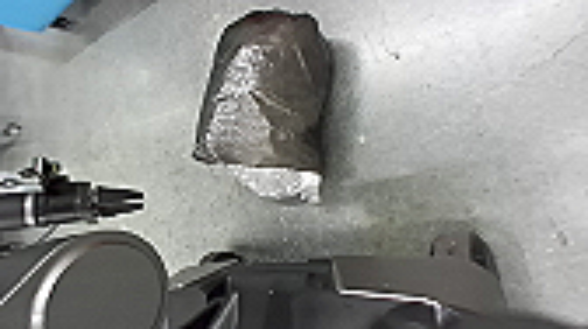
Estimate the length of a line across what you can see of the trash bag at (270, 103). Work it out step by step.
Real size ≈ 20.8 cm
Opposite edges: (208, 97), (319, 109)
Apparent size = √((319 - 208)² + (109 - 97)²) = 112 px
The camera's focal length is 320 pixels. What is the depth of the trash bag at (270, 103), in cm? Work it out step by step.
Depth = focal length × real size / apparent size = 320 × 20.8 / 112 = 59.4 cm
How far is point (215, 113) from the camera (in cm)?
58.1
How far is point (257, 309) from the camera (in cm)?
53.7
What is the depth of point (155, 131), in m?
1.099
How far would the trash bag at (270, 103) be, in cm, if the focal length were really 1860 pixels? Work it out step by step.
Depth = focal length × real size / apparent size = 1860 × 20.8 / 112 = 345.4 cm
